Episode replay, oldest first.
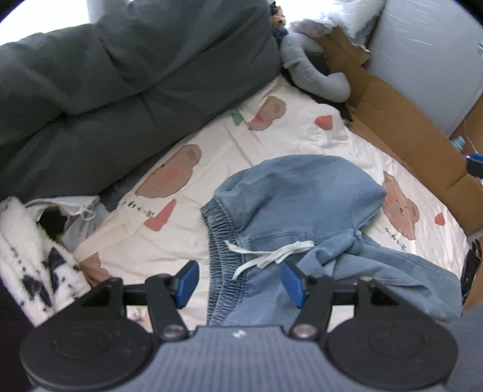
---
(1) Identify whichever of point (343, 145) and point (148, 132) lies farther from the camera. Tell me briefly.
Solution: Point (343, 145).
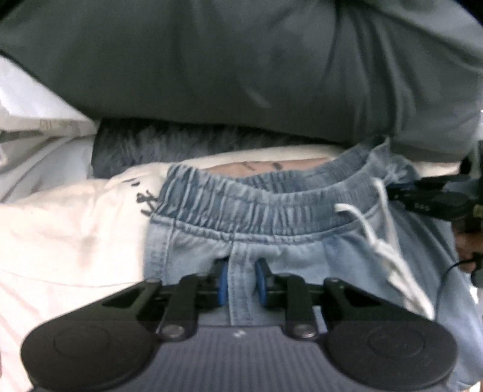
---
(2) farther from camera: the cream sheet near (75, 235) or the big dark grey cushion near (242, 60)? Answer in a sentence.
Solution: That's the big dark grey cushion.
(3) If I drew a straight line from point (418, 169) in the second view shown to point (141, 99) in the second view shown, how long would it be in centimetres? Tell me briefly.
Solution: Close to 45.7 cm.
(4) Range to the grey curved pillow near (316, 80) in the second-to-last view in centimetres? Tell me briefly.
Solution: Somewhere near 61.8 cm.
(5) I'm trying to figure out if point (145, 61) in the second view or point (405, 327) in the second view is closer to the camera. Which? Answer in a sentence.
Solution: I'd say point (405, 327) in the second view.
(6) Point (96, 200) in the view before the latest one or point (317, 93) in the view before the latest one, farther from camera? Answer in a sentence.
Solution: That's point (317, 93) in the view before the latest one.
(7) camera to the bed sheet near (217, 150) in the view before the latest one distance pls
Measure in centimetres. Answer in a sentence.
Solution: That's 60.2 cm.
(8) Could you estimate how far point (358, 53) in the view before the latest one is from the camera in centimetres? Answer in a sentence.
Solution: It's about 59.4 cm away.
